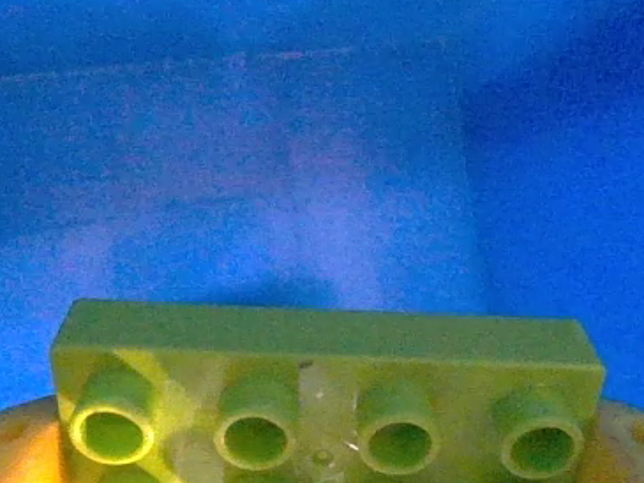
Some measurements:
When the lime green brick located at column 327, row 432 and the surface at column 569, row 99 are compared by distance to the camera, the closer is the lime green brick located at column 327, row 432.
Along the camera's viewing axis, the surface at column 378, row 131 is 0.158 m out.
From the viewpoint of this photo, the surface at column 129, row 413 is 0.076 m away.
